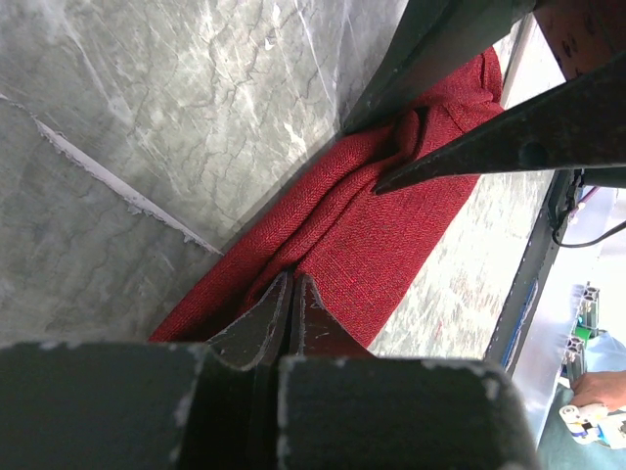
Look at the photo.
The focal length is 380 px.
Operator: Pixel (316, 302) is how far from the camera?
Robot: 11 cm
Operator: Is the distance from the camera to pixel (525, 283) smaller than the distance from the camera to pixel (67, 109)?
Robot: no
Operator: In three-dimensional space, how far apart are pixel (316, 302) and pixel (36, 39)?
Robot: 9 cm
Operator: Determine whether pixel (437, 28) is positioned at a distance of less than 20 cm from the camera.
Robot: yes
